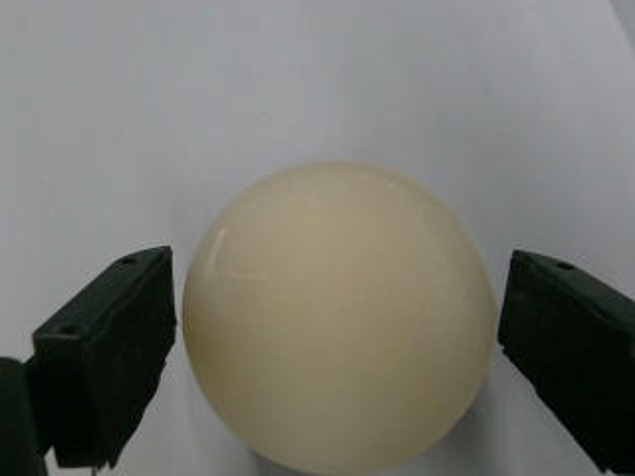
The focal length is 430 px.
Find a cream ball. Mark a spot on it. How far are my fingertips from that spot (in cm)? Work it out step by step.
Where the fingertips would meet: at (329, 262), depth ≈ 11.2 cm
Cream ball: at (338, 316), depth ≈ 7.3 cm
Ahead = object depth - fingertip depth = 7.3 - 11.2 = -3.9 cm
Right of the fingertips ≈ -0.1 cm
Down from the fingertips ≈ 0.7 cm
Distance = √(ahead² + right² + down²) = √((-3.9)² + (-0.1)² + 0.7²) = 4.0 cm
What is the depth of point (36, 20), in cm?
13.7
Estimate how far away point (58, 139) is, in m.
0.131
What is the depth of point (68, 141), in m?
0.131
